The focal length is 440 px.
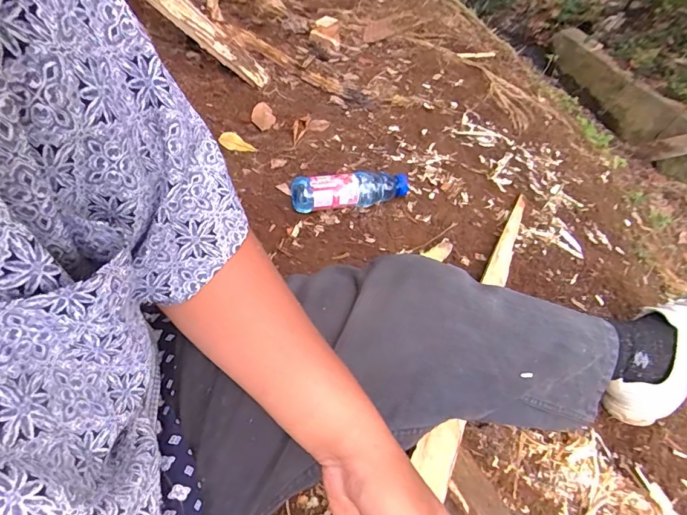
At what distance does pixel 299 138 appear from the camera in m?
0.98

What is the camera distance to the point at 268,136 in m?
0.99

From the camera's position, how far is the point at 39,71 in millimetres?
195

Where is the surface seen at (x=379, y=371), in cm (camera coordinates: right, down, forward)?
(3.5, 11.1, 43.3)

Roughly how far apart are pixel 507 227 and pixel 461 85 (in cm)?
64.7

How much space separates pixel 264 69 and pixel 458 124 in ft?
1.73

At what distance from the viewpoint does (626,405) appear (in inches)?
26.51

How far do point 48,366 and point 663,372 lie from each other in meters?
0.78

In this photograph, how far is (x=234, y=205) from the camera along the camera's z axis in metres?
0.33

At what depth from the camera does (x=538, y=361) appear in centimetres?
51.5

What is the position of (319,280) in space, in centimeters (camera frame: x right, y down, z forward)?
(-2.6, 2.5, 46.8)

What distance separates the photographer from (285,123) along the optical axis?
40.36 inches

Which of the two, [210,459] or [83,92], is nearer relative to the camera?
[83,92]

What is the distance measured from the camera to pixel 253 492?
369 mm

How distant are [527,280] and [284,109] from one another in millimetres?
670

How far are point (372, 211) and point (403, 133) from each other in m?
0.32

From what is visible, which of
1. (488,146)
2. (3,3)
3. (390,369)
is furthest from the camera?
(488,146)

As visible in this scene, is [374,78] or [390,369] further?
[374,78]

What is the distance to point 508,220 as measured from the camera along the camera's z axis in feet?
2.99

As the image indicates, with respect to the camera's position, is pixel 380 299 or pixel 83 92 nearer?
pixel 83 92

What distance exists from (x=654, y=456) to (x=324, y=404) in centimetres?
64.0

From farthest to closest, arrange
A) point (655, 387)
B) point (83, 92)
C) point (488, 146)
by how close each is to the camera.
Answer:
point (488, 146) → point (655, 387) → point (83, 92)

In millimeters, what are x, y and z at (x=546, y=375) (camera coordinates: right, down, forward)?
(238, 138, 520)
